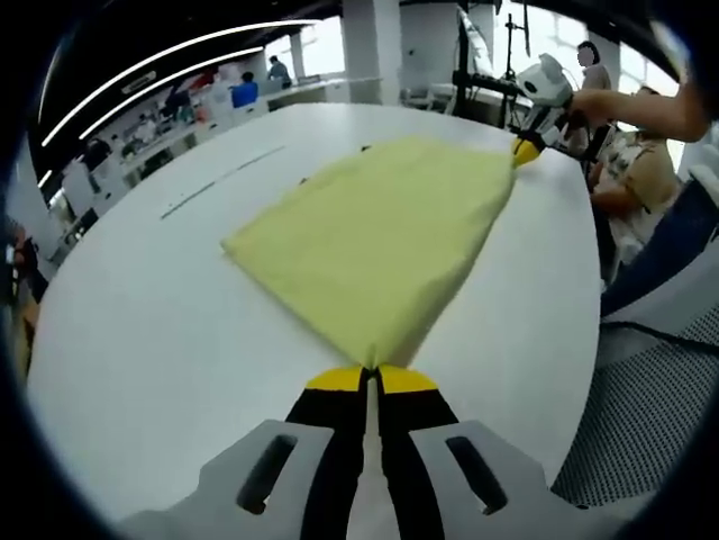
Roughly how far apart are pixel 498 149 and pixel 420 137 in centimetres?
15.9

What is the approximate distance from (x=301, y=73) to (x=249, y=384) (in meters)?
6.199

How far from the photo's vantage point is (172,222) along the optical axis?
28.6 centimetres

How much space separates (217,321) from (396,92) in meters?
4.344

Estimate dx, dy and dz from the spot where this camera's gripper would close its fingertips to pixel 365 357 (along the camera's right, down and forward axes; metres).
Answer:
(0.000, 0.002, 0.006)

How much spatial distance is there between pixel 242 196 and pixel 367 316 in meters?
0.274

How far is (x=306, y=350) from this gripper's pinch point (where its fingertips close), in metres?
0.046

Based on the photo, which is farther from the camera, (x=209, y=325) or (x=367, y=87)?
(x=367, y=87)

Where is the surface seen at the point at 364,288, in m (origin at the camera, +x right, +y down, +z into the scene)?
(-0.003, 0.016, 0.167)

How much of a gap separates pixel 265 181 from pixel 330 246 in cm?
20.8

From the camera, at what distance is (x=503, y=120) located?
1345 mm

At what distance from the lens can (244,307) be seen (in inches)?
6.81

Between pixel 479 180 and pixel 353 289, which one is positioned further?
pixel 479 180

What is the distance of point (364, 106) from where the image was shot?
26.83 inches

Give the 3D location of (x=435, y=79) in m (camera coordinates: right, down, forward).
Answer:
(1.171, -3.315, 3.160)

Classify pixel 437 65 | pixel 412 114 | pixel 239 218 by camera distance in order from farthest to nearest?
1. pixel 437 65
2. pixel 412 114
3. pixel 239 218

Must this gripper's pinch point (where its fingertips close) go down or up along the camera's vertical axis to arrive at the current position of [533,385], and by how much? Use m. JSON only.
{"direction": "down", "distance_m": 0.027}

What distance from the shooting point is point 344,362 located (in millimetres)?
138

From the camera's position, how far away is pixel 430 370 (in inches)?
5.18

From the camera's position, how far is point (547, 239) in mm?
202

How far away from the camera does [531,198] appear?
255mm

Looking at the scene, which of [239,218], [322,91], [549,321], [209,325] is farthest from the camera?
[322,91]

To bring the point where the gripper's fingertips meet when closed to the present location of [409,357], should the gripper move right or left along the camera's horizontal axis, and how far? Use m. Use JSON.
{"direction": "right", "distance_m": 0.027}

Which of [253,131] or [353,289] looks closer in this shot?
[353,289]

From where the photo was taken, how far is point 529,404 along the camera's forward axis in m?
0.105

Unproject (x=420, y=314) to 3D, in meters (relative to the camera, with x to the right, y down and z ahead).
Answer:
(0.034, 0.032, 0.153)

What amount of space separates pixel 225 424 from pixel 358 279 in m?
0.144
